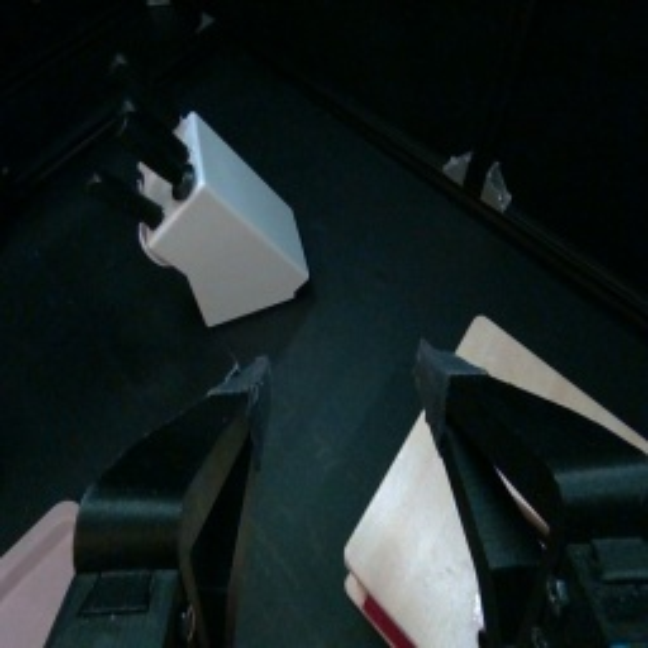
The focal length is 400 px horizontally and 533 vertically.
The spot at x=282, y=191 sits 42.6 cm from the camera.
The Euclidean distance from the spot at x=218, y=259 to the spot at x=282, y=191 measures 14.7 cm.
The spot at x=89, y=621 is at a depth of 6.5 cm.
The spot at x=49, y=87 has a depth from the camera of 50.7 cm.
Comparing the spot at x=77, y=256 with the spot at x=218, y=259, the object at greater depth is the spot at x=77, y=256.
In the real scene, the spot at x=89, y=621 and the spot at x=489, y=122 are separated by 37.9 cm, point to point.
